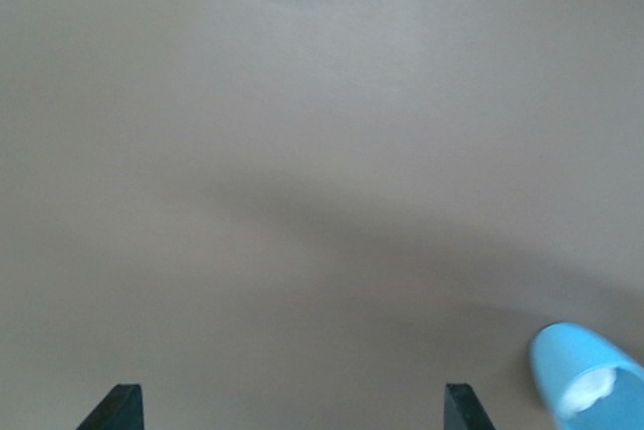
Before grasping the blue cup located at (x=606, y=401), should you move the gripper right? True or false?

true

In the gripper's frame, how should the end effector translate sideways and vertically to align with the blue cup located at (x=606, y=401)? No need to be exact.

0.26 meters right, 0.14 meters down

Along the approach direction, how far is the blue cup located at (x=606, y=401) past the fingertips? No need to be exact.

around 0.28 meters

